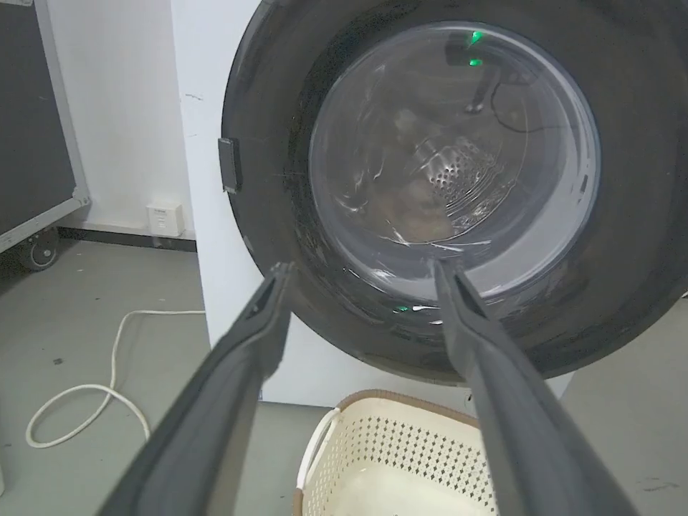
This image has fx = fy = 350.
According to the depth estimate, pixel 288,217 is 448 mm from the camera.
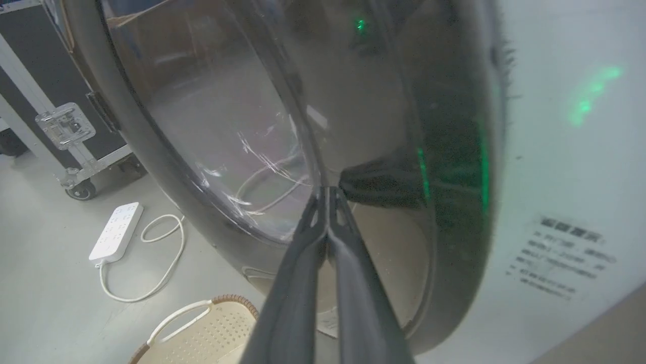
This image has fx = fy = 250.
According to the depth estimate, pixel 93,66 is 290 mm from the camera.
